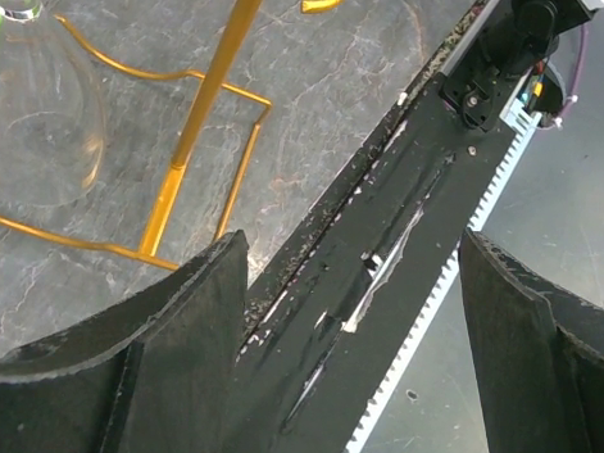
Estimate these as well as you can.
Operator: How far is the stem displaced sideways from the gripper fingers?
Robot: Left 4.3 in.
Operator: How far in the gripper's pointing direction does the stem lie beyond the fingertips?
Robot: About 2.9 in.
